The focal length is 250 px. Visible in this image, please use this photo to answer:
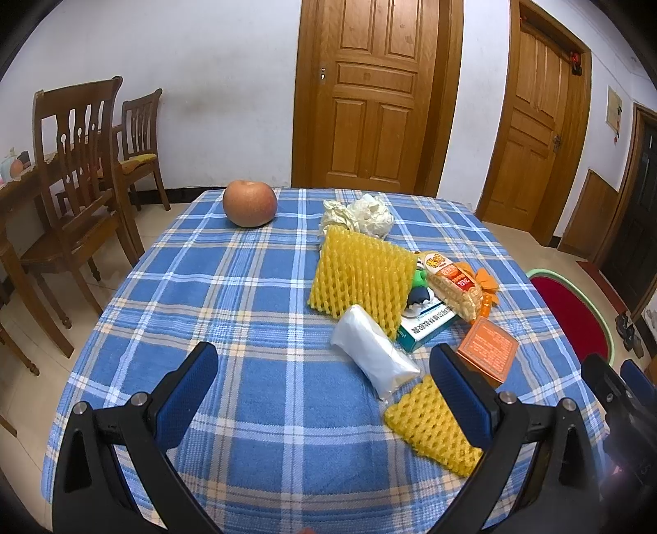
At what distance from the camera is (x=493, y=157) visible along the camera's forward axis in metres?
1.320

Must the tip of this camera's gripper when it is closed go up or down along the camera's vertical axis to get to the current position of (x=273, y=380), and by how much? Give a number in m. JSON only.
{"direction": "down", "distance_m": 0.045}

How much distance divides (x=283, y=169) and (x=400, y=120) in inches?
34.53

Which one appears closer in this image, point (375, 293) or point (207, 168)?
point (375, 293)

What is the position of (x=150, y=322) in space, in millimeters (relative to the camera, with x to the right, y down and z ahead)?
(-168, 48, 196)

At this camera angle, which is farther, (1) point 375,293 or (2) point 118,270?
(2) point 118,270

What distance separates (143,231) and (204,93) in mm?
1007

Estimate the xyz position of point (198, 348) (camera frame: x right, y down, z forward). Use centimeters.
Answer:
(-5.4, 3.2, 9.4)

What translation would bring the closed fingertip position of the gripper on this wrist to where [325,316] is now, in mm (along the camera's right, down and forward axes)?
(0, 5, 94)

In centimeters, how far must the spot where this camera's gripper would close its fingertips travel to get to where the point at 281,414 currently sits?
7.1

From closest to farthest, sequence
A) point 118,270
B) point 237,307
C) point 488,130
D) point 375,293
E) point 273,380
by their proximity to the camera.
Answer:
point 273,380
point 375,293
point 237,307
point 118,270
point 488,130

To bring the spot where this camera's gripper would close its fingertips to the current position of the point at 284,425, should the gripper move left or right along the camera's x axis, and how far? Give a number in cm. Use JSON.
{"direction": "left", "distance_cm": 2.7}

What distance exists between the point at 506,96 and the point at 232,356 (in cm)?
195.3

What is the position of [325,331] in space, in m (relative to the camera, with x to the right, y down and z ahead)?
(0.000, 0.051, 0.211)

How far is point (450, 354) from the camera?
9.1 centimetres

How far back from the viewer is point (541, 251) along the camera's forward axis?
5.157ft

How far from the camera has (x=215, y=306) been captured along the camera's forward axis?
0.223m

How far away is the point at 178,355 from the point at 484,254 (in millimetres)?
403

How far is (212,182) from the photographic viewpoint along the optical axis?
5.190 ft

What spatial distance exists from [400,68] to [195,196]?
172.0 cm

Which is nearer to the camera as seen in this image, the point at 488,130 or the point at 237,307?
the point at 237,307

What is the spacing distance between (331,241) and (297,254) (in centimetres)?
9.9

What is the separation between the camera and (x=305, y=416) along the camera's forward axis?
0.150 meters

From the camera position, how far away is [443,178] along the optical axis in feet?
4.820

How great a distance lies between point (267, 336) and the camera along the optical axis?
0.664 feet

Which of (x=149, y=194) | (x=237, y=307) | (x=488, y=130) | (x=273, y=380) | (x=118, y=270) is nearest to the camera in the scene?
(x=273, y=380)

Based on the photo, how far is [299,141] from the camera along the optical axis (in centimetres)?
143.5
